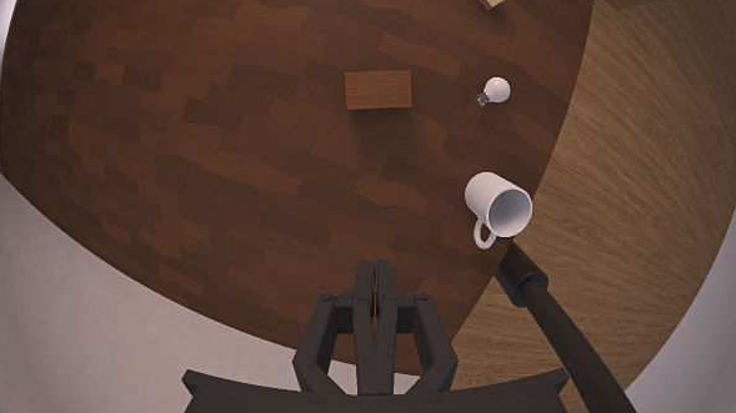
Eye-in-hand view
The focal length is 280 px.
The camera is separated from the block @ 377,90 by 333 millimeters.
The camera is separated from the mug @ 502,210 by 409 millimeters.
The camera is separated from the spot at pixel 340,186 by 424 millimeters.
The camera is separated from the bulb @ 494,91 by 341 millimeters.
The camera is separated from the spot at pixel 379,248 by 458 millimeters.
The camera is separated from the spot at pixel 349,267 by 470 millimeters.
